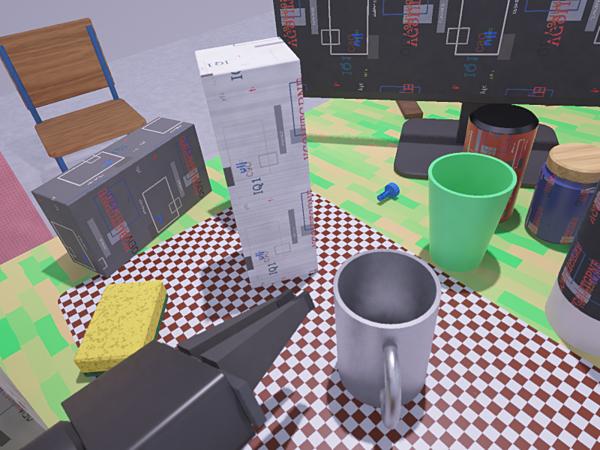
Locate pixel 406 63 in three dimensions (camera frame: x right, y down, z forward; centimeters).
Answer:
(14.1, -21.4, 55.0)

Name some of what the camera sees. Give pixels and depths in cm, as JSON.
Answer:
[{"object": "cup", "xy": [464, 214], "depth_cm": 37.3}, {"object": "box", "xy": [263, 154], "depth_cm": 34.5}, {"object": "monitor", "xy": [448, 61], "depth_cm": 53.5}, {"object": "mug", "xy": [364, 343], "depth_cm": 28.0}]

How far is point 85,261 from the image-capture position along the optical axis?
0.472 meters

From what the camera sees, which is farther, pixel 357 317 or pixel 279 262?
pixel 279 262

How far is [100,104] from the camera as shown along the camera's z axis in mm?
2142

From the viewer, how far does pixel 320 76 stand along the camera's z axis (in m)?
0.595

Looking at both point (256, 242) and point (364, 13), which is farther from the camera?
point (364, 13)

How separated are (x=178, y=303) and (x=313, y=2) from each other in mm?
409

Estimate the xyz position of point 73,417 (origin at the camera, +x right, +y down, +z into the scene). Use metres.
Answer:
(-0.119, 0.101, 0.219)

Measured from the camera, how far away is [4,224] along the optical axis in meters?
1.224

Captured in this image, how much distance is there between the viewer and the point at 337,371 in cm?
35.5

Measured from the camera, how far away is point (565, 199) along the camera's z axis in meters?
0.409

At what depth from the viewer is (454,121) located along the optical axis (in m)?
0.662

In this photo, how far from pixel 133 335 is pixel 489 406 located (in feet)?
0.991

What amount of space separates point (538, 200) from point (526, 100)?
175mm

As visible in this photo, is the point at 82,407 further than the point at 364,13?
No

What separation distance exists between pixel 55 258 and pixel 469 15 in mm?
578

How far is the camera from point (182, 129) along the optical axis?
1.681 ft
